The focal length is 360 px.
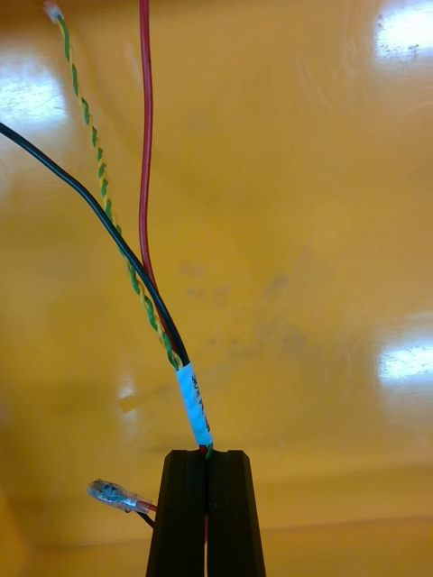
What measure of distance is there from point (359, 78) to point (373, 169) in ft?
0.100

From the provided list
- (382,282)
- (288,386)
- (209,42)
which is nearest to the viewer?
(209,42)

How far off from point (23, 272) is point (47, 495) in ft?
0.441

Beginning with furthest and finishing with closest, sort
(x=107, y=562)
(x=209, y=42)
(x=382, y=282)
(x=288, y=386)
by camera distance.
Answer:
1. (x=107, y=562)
2. (x=288, y=386)
3. (x=382, y=282)
4. (x=209, y=42)

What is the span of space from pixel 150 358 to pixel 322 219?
9.5 centimetres

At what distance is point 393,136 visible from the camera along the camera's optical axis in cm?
12.6

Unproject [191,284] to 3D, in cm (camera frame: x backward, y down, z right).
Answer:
(-14.8, -0.2, -0.7)

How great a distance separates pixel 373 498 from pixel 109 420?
0.497 ft

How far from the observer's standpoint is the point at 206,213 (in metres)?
0.137

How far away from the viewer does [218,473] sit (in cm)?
9.3

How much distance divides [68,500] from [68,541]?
0.036m

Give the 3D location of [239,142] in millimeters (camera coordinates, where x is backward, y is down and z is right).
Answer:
(-127, -52, 11)

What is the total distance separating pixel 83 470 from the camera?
0.624 ft

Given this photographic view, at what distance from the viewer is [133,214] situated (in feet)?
0.450

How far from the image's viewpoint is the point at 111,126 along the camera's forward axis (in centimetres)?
12.6

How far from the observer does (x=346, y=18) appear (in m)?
0.113

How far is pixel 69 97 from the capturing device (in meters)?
0.122

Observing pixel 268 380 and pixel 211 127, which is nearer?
pixel 211 127

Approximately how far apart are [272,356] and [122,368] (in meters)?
0.069

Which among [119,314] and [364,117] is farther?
[119,314]

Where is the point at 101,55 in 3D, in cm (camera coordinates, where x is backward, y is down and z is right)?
(-11.8, -7.8, -3.6)

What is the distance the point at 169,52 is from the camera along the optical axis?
0.117 metres

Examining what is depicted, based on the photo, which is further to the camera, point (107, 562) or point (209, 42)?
point (107, 562)
